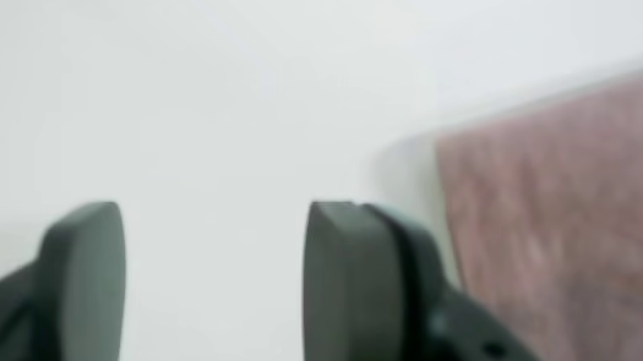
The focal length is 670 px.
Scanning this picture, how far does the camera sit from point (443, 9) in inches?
8.59

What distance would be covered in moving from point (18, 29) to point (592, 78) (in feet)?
0.685

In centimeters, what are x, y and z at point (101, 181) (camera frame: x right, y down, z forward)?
(-8.8, 0.0, 26.0)

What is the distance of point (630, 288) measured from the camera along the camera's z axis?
0.207m

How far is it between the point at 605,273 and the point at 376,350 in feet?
0.476

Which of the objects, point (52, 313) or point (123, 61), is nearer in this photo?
point (52, 313)

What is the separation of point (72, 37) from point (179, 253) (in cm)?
9.3

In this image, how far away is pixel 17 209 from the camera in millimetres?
274

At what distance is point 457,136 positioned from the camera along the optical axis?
0.219 meters

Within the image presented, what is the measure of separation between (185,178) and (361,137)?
68 millimetres

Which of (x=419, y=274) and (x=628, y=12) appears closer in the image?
(x=419, y=274)

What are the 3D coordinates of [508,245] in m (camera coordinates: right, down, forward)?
(0.057, 0.021, 0.216)

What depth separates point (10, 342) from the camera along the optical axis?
79 millimetres

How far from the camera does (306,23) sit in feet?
0.760

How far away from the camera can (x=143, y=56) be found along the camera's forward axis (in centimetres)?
25.0

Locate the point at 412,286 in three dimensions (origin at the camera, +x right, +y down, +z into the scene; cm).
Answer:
(1.2, 1.5, 9.1)

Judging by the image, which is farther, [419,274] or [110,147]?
[110,147]

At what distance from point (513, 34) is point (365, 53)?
0.044m

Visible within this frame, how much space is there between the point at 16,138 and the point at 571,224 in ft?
0.697

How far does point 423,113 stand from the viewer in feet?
0.728

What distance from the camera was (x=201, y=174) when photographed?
0.247m
